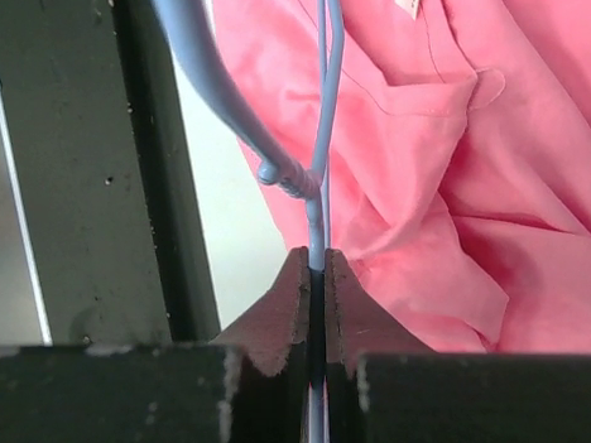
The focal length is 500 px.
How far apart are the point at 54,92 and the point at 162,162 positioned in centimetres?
10.4

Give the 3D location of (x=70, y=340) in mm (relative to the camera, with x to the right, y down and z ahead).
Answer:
(-185, 97, 418)

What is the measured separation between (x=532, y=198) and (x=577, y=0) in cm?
9.7

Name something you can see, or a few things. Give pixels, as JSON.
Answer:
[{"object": "hanger", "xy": [316, 226]}]

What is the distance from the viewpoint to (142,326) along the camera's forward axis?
39.0 centimetres

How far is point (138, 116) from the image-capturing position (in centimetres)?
36.8

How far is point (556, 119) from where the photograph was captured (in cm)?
23.0

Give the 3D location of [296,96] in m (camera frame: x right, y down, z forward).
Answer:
(0.001, -0.078, 0.305)

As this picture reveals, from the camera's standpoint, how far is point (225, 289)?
1.181 feet

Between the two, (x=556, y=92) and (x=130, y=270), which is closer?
(x=556, y=92)

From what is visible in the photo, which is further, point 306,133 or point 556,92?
point 306,133

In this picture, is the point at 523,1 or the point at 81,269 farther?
the point at 81,269

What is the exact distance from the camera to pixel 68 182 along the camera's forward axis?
1.291 ft

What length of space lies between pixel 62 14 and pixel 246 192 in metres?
0.199

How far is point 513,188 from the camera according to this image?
24.1cm

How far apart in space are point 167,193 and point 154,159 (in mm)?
27

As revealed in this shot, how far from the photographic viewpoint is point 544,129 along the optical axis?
0.763ft

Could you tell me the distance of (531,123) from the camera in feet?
0.768
